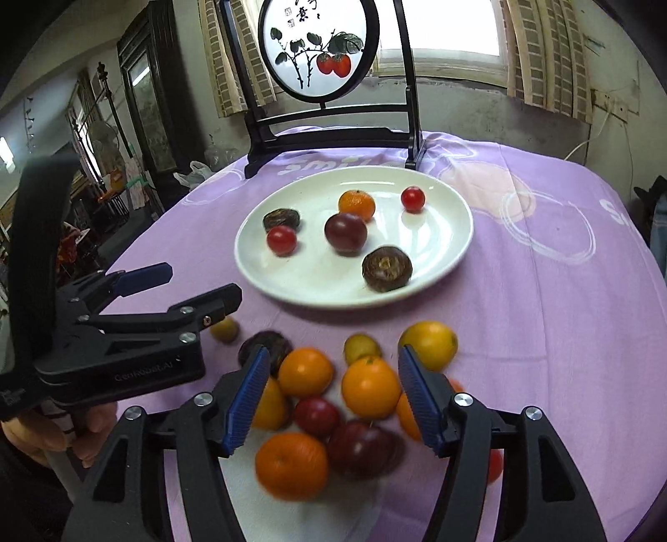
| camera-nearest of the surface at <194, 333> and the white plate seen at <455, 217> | surface at <194, 333> |
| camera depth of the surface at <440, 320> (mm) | 194 |
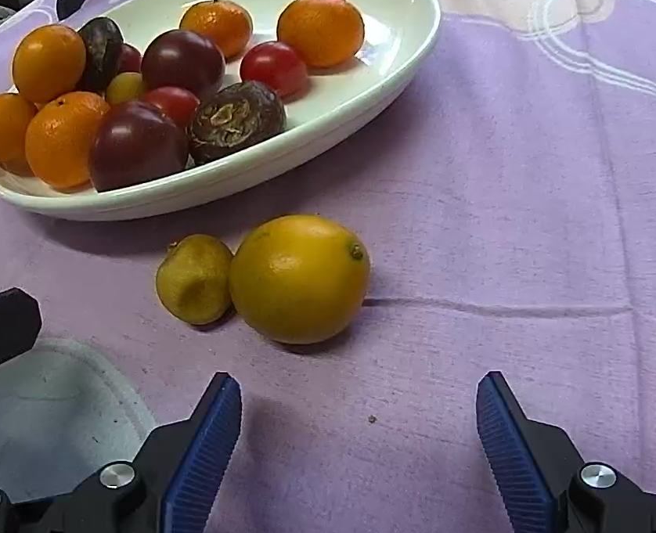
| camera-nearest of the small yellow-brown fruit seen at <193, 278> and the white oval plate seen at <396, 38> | small yellow-brown fruit |
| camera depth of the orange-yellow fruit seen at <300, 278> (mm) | 125 |
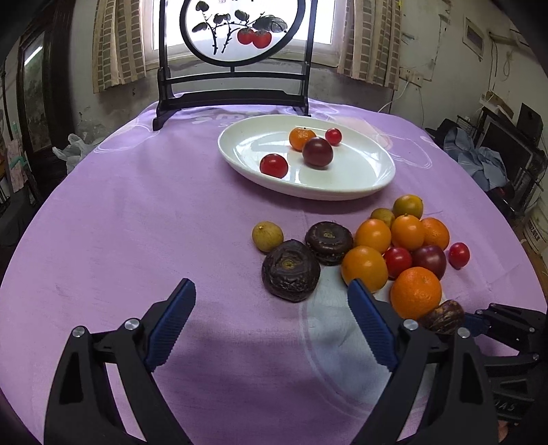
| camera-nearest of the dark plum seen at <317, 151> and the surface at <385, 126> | dark plum seen at <317, 151> |
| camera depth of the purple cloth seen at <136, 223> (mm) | 191 |
